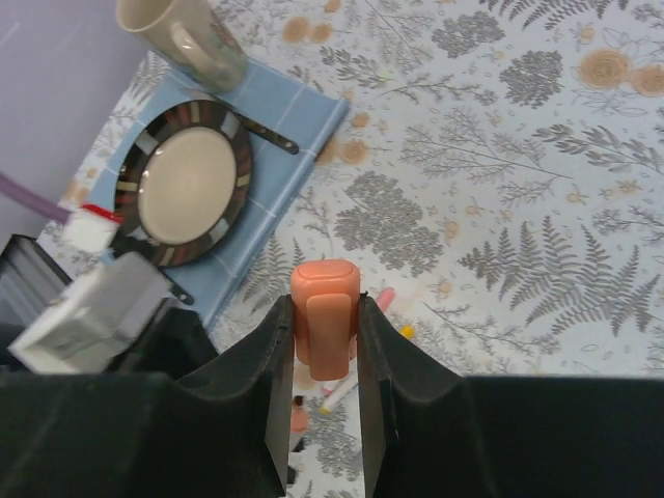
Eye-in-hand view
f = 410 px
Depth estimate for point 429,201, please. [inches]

approx. 16.3 inches

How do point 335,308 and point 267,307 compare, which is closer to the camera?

point 335,308

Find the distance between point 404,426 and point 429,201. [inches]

approx. 15.0 inches

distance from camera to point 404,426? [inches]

approx. 2.0 inches

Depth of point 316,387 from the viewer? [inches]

approx. 16.5 inches

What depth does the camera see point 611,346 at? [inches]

approx. 13.0 inches

